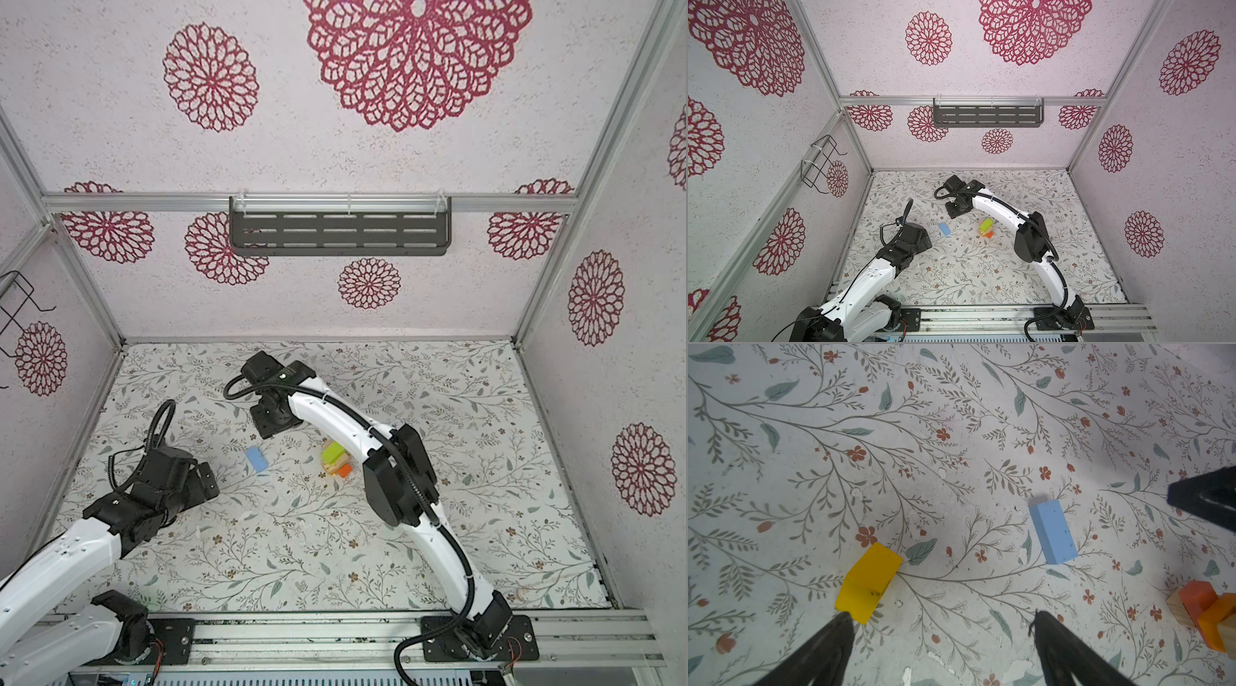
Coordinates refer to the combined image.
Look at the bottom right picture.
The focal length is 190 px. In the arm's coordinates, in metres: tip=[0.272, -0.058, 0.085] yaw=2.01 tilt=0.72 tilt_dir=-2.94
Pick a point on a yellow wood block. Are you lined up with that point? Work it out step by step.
Yellow wood block: at (869, 582)
Where the gripper would land if it went straight down: (925, 596)
Error right in the image ≈ -0.045 m
Error up in the image ≈ 0.015 m
Image right, in the arm's axes = (cos(yaw), sin(yaw)) = (cos(2.01), sin(2.01)) = (-0.425, 0.905)
Image up, in the arm's axes = (-sin(yaw), cos(yaw)) = (-0.905, -0.425)
Move = error right × image right + error up × image up = -0.045 × (-0.425, 0.905) + 0.015 × (-0.905, -0.425) = (0.006, -0.047) m
New position = tip + move = (0.272, -0.058) + (0.006, -0.047) = (0.278, -0.105) m
Distance to move = √(0.006² + (-0.047)²) = 0.047 m
Lined up (within 0.02 m)? 0.047 ≥ 0.02, so no
